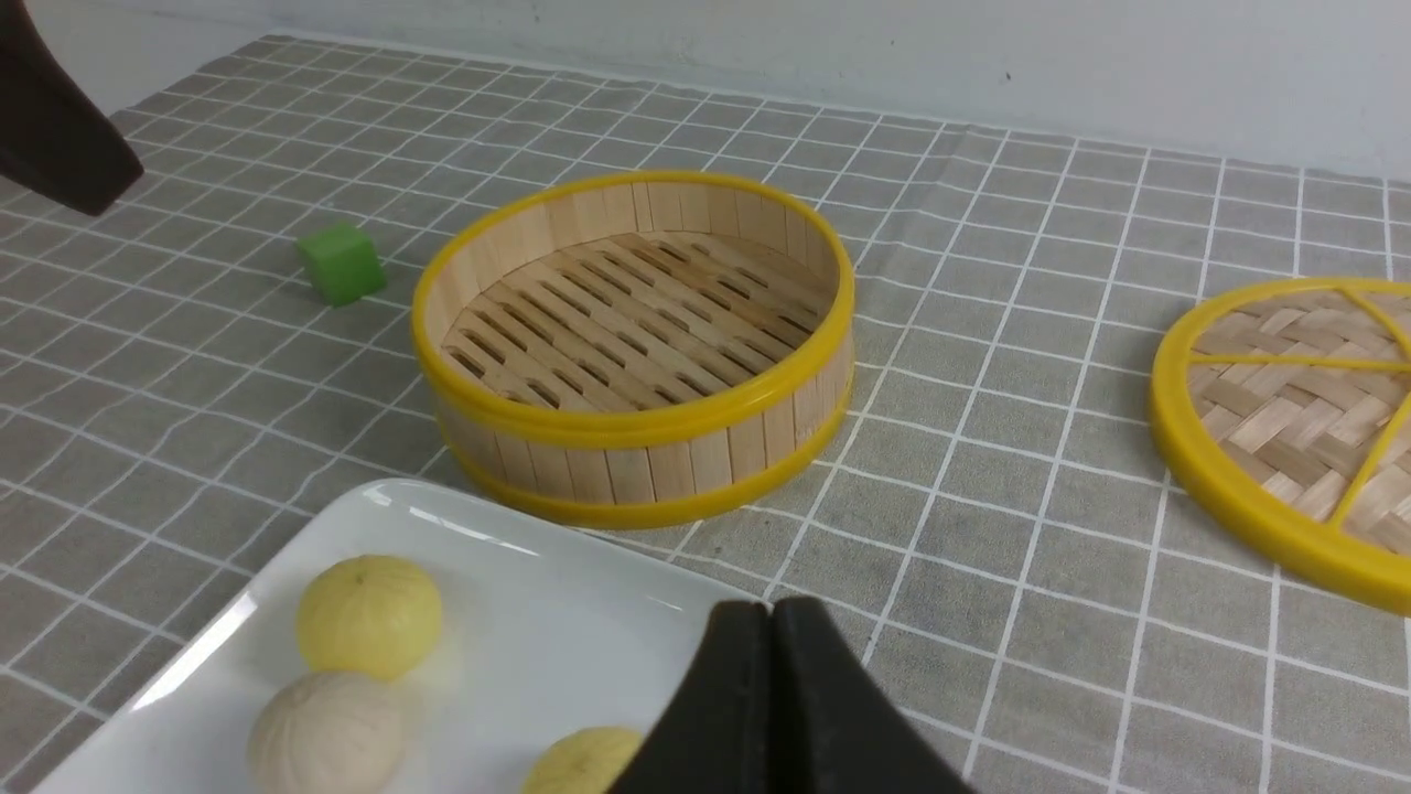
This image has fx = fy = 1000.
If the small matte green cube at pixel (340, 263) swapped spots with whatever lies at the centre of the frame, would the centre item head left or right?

left

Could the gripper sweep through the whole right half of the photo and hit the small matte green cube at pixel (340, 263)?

no

